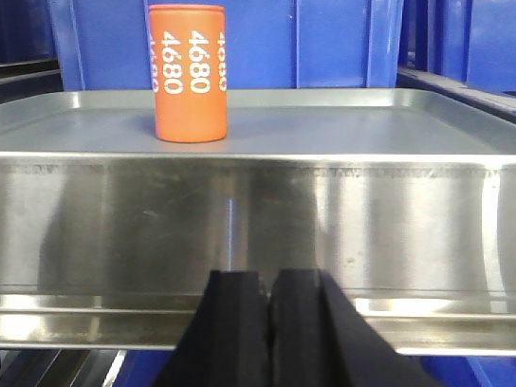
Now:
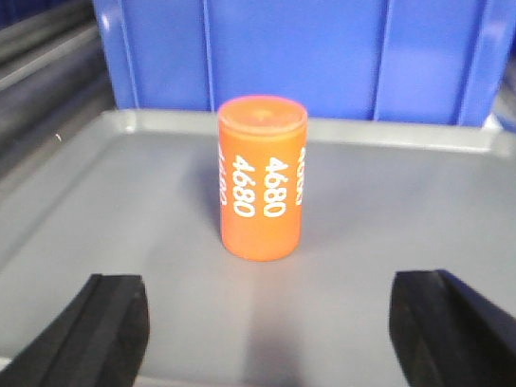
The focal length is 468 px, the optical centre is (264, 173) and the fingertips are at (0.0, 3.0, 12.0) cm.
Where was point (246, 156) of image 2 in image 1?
[172, 30]
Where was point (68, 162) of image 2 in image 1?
[15, 112]
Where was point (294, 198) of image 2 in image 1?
[218, 80]
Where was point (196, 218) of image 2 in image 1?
[136, 132]
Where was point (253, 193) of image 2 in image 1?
[180, 67]
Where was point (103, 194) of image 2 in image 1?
[48, 129]
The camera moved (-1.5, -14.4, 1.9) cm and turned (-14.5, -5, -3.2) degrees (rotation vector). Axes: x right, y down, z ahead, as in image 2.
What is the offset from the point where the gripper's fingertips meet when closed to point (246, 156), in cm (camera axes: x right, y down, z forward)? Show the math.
Same point in image 1: (172, 30)
Lens distortion: small
Without the rotation = (172, 30) rotated by (14.5, 5, 3.2) degrees = (218, -115)
Shift in y = -115 - 156 = -271 px
Pixels from centre = -115 - 173 = -288 px
Depth = (focal length * move down - pixels from centre * move ahead) / shift = (468 * (-14.4) - (-288) * 1.9) / (-271) = (-6739.2 - (-547.2)) / (-271) = -6192 / (-271) = 22.8 cm
Right of the camera = (x - centre x) * depth / focal length = (246 - 264) * 22.8 / 468 = -0.9 cm
Down from the camera = (y - centre y) * depth / focal length = (156 - 173) * 22.8 / 468 = -0.8 cm
From the fingertips = (right, down, depth) - fingertips = (-0.9, -0.8, 22.8) - (0.0, 3.0, 12.0) = (-0.9, -3.8, 10.8) cm
Is that point where the fingertips would close? no
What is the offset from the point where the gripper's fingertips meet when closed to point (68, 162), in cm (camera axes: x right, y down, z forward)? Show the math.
Same point in image 1: (15, 112)
Lens distortion: small
Without the rotation = (15, 112) rotated by (14.5, 5, 3.2) degrees = (57, -23)
Shift in y = -23 - 162 = -185 px
Pixels from centre = -23 - 173 = -196 px
Depth = (focal length * move down - pixels from centre * move ahead) / shift = (468 * (-14.4) - (-196) * 1.9) / (-185) = (-6739.2 - (-372.4)) / (-185) = -6366.8 / (-185) = 34.4 cm
Right of the camera = (x - centre x) * depth / focal length = (68 - 264) * 34.4 / 468 = -14.4 cm
Down from the camera = (y - centre y) * depth / focal length = (162 - 173) * 34.4 / 468 = -0.8 cm
From the fingertips = (right, down, depth) - fingertips = (-14.4, -0.8, 34.4) - (0.0, 3.0, 12.0) = (-14.4, -3.8, 22.4) cm
Is that point where the fingertips would close? no
